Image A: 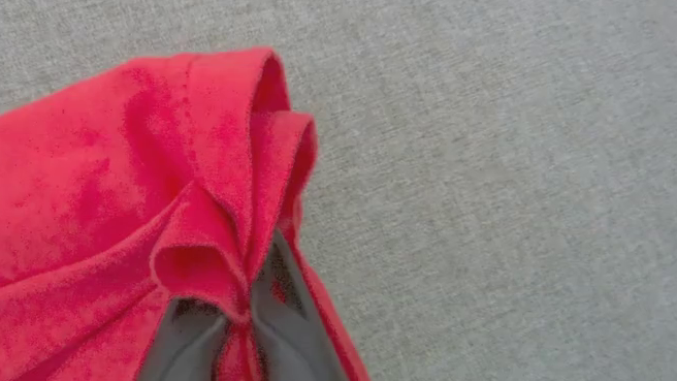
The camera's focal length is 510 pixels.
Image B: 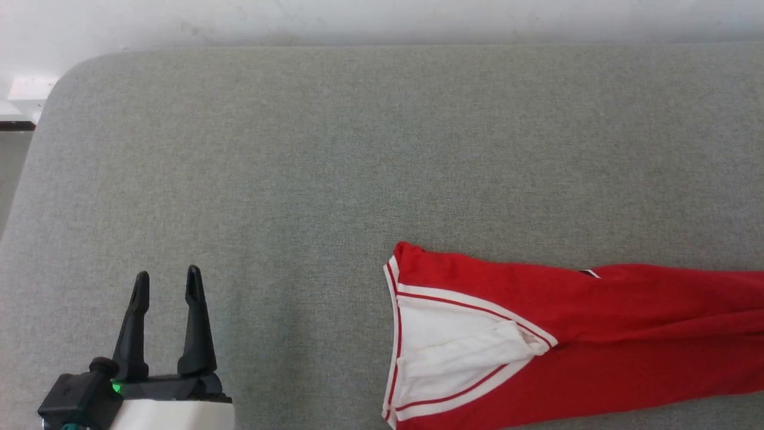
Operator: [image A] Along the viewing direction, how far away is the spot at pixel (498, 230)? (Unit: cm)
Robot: 17.6 centimetres
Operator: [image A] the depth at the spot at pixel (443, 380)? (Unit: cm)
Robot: 16.2 centimetres
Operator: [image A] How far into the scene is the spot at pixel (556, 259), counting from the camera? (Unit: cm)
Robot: 18.1 centimetres
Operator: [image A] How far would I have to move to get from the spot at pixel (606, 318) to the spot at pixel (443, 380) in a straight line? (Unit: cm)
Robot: 6.1 centimetres
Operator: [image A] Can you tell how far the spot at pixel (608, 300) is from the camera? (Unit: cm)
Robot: 18.5 centimetres
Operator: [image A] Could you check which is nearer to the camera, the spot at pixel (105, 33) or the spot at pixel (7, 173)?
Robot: the spot at pixel (7, 173)
